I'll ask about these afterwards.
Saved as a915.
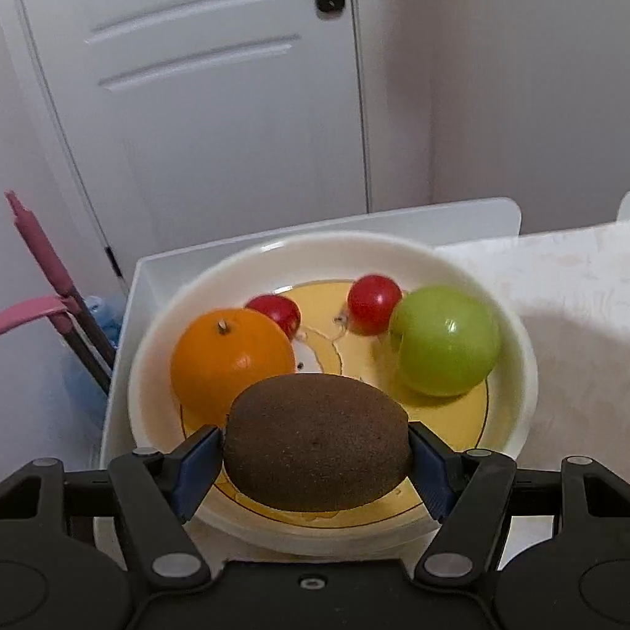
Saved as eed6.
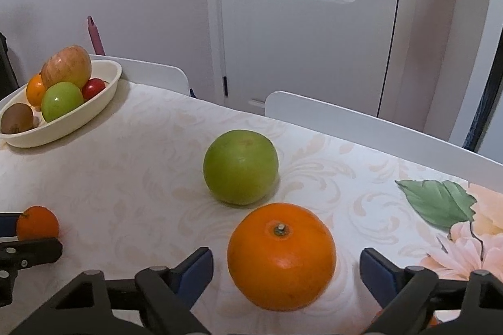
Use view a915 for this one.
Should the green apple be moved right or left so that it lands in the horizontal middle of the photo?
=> left
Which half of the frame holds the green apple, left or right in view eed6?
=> left
